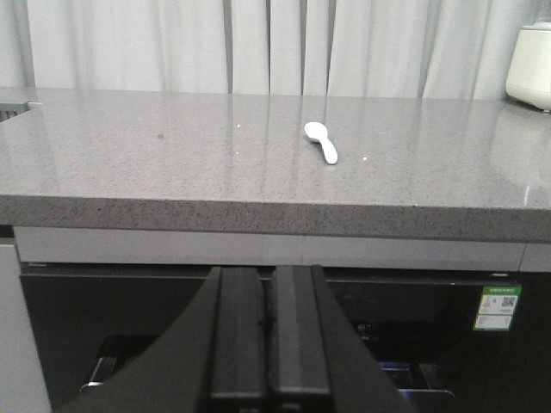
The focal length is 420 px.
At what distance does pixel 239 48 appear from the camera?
1.02 meters

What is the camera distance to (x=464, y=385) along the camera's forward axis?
0.57 m

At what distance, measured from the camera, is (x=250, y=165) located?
1.896 ft

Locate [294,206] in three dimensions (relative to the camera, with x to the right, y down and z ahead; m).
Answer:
(0.032, 0.020, 0.472)

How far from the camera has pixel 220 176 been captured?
53.7 centimetres

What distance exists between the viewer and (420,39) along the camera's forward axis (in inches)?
39.42

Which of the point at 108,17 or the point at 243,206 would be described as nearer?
the point at 243,206

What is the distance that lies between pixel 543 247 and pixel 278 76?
0.71m

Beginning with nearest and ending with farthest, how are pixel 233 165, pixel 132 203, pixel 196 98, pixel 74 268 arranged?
pixel 132 203 < pixel 74 268 < pixel 233 165 < pixel 196 98

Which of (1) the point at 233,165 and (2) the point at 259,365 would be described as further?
(1) the point at 233,165

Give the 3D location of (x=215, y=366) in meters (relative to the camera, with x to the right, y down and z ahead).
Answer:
(-0.009, 0.033, 0.078)

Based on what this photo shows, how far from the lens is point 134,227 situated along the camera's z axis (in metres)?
0.48

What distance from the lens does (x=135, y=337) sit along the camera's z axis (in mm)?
535

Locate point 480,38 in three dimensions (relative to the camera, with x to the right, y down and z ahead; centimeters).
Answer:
(50.9, -35.8, 101.3)

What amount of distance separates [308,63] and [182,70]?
0.32m

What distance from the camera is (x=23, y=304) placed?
20.44 inches

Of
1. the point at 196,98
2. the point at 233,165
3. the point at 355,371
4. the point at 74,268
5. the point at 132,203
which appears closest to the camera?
the point at 355,371

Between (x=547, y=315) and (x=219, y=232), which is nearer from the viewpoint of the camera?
(x=219, y=232)

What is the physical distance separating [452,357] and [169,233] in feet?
1.29

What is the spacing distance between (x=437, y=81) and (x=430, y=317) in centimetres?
69.2

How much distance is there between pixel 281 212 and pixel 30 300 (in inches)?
12.58

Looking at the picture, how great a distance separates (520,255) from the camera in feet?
1.65

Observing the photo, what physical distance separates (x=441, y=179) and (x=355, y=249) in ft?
0.49
